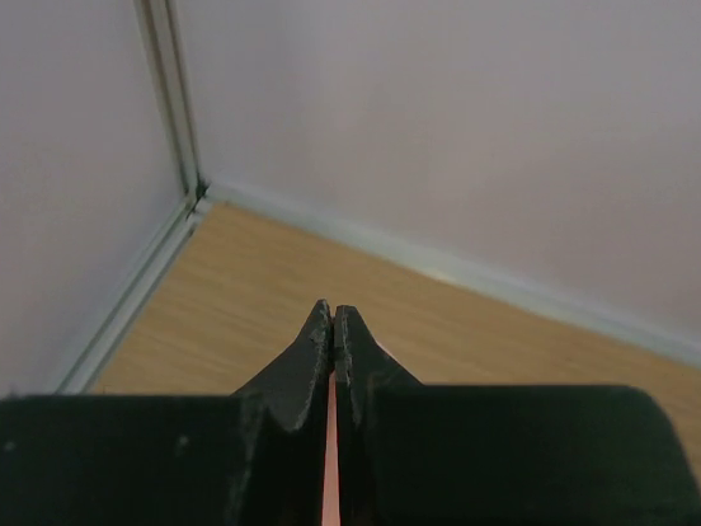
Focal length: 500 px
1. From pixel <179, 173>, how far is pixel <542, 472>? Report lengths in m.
0.713
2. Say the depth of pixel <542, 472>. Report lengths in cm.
3.2
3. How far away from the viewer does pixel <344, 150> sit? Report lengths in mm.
599
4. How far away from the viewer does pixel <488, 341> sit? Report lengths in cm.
62.7
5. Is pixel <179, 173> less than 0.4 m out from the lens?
Nope.
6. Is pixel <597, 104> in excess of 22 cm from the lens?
Yep.
